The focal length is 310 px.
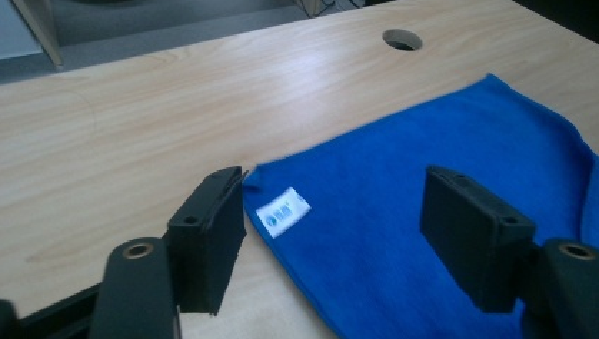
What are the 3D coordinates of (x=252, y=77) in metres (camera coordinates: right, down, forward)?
(-0.046, -0.089, 0.303)

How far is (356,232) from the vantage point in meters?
0.21

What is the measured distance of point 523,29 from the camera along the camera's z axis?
1.374 feet

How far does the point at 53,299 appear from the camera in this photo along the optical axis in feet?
0.56

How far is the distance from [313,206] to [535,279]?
159mm

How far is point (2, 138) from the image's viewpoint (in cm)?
23.4

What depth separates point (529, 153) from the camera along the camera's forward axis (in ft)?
0.89

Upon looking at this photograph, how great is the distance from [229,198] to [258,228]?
0.12m

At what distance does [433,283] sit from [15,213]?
269 millimetres

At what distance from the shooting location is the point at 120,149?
0.779ft

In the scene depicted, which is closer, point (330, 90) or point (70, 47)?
point (330, 90)

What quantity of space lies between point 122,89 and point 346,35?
0.25m

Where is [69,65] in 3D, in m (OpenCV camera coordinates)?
(-0.882, -0.400, 1.183)

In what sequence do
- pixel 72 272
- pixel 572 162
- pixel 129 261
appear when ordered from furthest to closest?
pixel 572 162, pixel 72 272, pixel 129 261

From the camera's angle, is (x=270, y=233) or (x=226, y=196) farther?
(x=270, y=233)

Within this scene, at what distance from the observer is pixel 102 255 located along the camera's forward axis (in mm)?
187

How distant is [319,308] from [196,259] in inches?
5.03

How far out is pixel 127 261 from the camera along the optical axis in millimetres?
62

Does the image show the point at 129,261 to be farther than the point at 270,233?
No

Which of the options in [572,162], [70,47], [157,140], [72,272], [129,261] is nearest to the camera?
[129,261]

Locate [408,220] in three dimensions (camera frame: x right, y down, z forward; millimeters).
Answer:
(76, 36, 217)

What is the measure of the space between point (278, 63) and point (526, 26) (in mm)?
363

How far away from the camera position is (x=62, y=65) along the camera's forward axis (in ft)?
3.85
